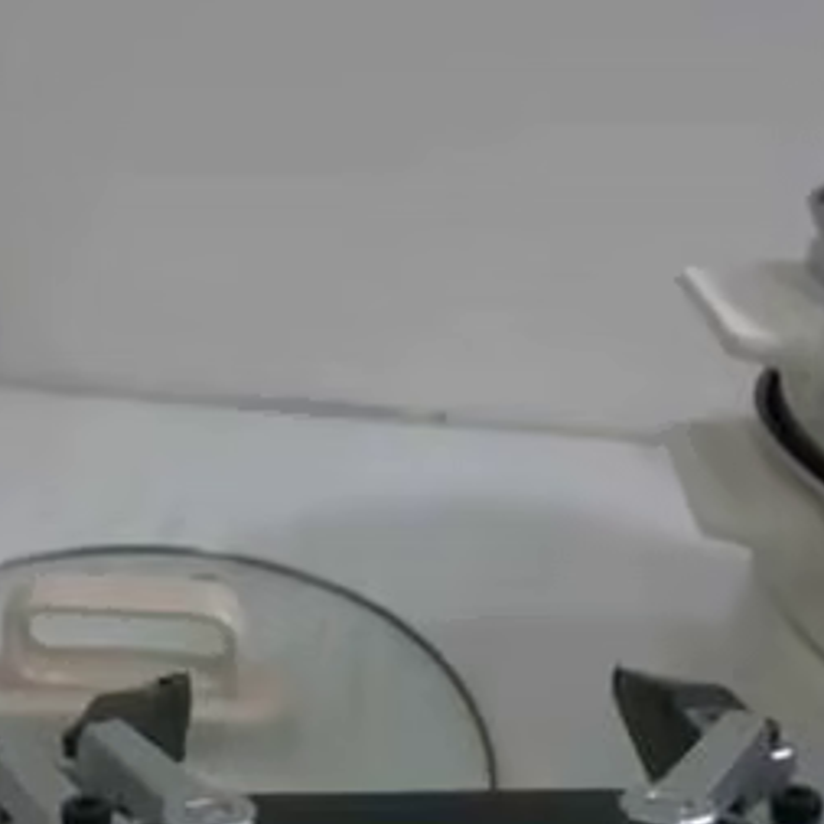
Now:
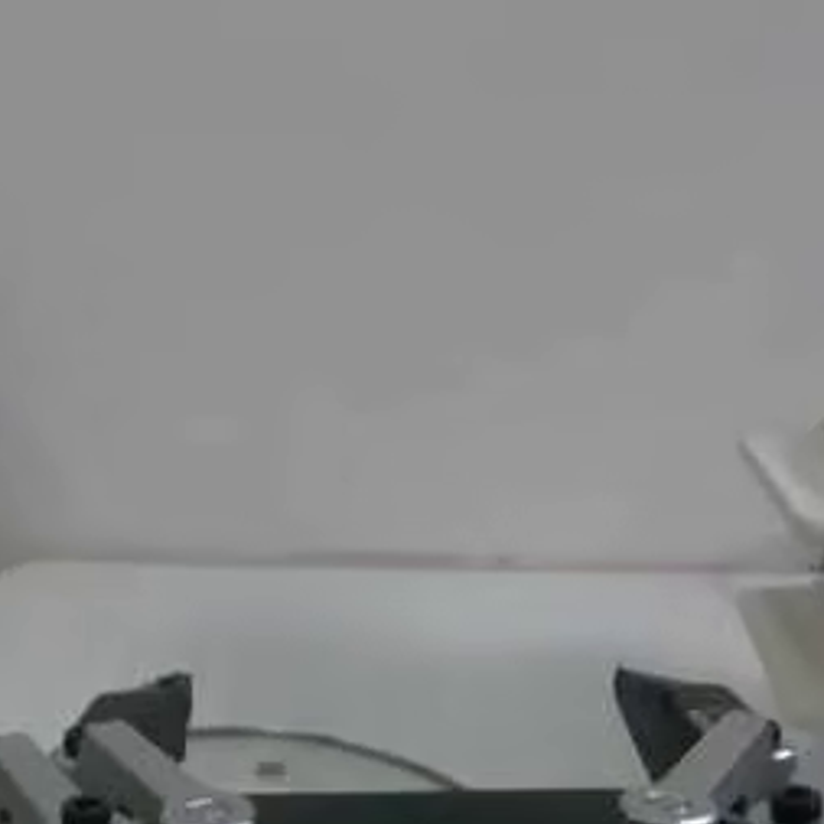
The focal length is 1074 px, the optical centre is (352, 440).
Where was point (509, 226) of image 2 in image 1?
[477, 77]
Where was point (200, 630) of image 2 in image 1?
[140, 458]
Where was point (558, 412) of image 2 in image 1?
[509, 271]
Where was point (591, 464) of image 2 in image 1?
[537, 326]
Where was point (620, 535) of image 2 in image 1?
[559, 399]
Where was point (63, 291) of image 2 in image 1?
[18, 108]
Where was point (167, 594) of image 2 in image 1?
[109, 424]
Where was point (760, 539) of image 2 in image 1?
[693, 412]
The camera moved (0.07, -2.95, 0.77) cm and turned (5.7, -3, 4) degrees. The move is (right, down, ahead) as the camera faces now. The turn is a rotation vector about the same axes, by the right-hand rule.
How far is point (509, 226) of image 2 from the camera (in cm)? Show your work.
In image 1: (477, 77)
Lens distortion: small
Corrected for the turn = (477, 77) rotated by (-5.7, 3, -4) degrees = (509, 181)
Disparity in y = 181 - 226 = -45 px
Pixels from centre = 181 - 440 = -259 px
Depth = (focal length × move down - pixels from centre × move ahead) / disparity = (1074 × (-2.95) - (-259) × 0.77) / (-45) = (-3168.3 - (-199.43)) / (-45) = -2968.87 / (-45) = 66.0 cm
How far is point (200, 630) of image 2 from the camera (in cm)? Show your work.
In image 1: (140, 458)
Lens distortion: small
Corrected for the turn = (140, 458) rotated by (-5.7, 3, -4) degrees = (202, 578)
Disparity in y = 578 - 630 = -52 px
Pixels from centre = 578 - 440 = 138 px
Depth = (focal length × move down - pixels from centre × move ahead) / disparity = (1074 × (-2.95) - 138 × 0.77) / (-52) = (-3168.3 - 106.26) / (-52) = -3274.56 / (-52) = 63.0 cm
